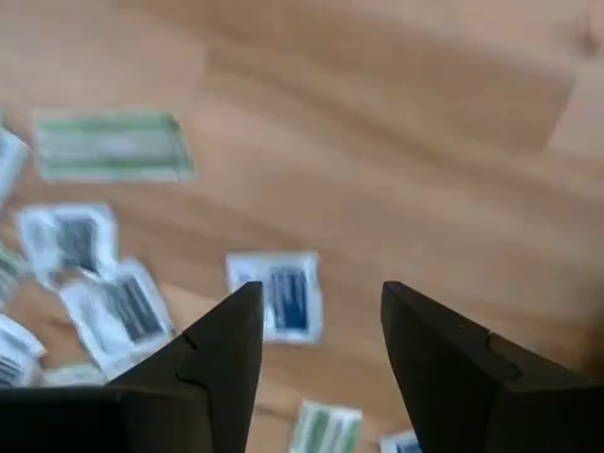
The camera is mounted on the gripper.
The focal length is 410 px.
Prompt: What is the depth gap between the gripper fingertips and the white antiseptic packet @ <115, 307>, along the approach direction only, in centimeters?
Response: About 10.1cm, forward only.

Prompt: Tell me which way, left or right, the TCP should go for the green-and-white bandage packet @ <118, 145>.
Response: Left, that's it.

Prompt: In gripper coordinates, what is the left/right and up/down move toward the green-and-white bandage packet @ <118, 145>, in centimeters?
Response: The gripper should go 10.0cm to the left and 2.1cm up.

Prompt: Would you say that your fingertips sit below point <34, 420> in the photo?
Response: No.

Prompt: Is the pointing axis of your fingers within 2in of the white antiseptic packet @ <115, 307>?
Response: no

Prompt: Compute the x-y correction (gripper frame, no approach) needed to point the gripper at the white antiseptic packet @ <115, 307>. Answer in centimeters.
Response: To line the gripper up with the white antiseptic packet @ <115, 307> in its own frame, it should move 10.8cm to the left and 6.6cm down.

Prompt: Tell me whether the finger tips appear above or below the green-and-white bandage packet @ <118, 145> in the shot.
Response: The finger tips appear below the green-and-white bandage packet @ <118, 145> in the shot.

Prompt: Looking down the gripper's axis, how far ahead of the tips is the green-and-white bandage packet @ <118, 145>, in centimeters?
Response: That'd be 11.8cm.

